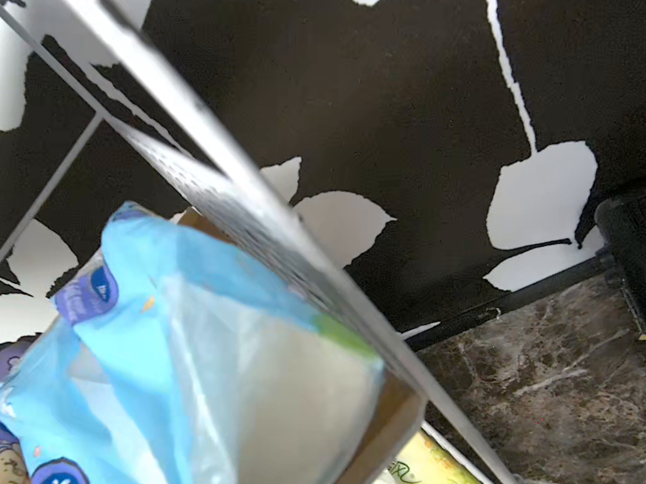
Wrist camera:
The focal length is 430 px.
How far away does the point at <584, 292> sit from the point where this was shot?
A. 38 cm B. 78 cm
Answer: A.
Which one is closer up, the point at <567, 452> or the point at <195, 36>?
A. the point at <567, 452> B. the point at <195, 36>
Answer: B.
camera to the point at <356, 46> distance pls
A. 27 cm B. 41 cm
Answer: A.
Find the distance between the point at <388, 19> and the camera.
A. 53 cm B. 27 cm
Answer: B.
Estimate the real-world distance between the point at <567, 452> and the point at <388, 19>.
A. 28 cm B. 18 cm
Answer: A.
